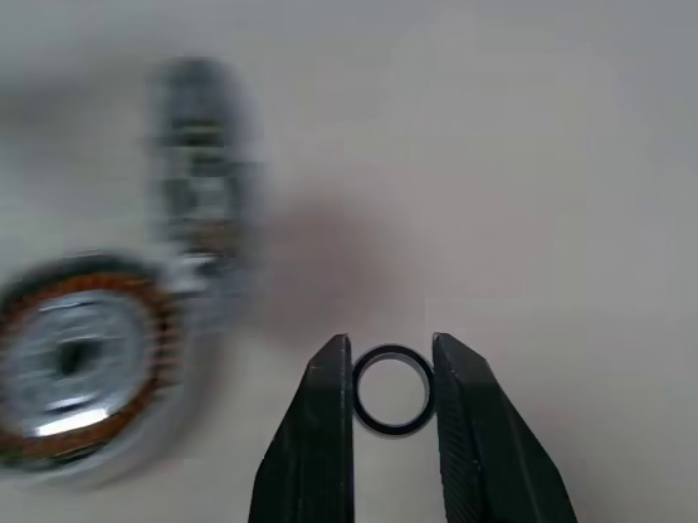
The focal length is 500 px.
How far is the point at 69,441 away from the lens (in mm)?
140

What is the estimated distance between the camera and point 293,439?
7.2 centimetres

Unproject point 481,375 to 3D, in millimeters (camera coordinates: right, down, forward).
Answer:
(22, 19, 84)

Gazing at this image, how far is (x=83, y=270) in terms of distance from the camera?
16.9 cm

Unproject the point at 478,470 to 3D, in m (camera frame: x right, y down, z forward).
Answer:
(0.018, 0.028, 0.067)

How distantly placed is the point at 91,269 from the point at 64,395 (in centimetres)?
4.3

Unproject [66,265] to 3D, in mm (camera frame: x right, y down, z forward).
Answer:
(-98, 2, 170)

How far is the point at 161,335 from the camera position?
0.157 meters

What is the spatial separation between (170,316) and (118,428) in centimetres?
3.7

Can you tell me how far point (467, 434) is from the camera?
7.3 centimetres

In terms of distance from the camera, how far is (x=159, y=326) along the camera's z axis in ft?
0.521

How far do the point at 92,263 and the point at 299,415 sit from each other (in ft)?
0.418

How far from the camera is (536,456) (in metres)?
0.070

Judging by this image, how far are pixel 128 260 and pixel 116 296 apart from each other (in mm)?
15

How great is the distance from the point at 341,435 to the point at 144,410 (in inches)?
3.90

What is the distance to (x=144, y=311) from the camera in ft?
0.529

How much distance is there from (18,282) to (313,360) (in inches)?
5.26

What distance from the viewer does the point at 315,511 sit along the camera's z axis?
0.061 meters
